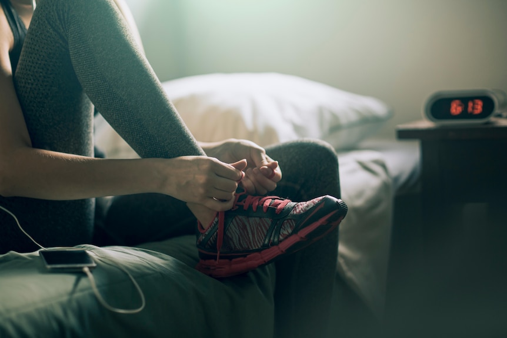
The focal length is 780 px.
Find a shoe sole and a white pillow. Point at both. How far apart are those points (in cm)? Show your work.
Shoe sole: at (273, 251), depth ≈ 130.5 cm
White pillow: at (273, 108), depth ≈ 198.2 cm
Gap in the image plane ≈ 29.2 cm
Depth gap = 198.2 - 130.5 = 67.7 cm
Distance = sqrt(gap in the image plane^2 + depth gap^2) = sqrt(29.2^2 + 67.7^2) = 73.7 cm
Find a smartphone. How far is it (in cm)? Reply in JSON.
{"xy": [66, 260], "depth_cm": 120.0}
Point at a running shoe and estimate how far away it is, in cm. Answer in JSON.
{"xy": [263, 231], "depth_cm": 132.6}
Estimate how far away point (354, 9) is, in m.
2.61
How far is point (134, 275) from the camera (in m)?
1.21
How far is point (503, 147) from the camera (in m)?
1.84
